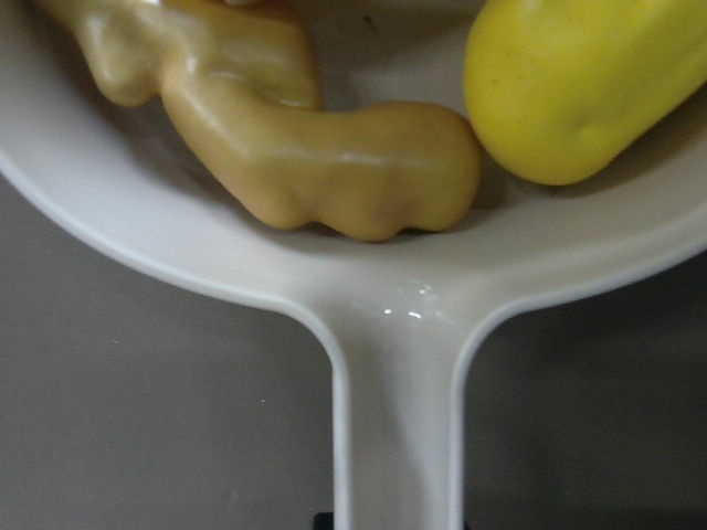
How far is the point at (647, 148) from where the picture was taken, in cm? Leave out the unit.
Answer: 14
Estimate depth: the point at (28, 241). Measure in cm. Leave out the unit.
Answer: 18
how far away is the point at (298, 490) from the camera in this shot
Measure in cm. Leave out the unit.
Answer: 19
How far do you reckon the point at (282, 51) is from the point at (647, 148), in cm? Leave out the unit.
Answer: 10
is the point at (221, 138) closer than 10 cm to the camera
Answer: No.
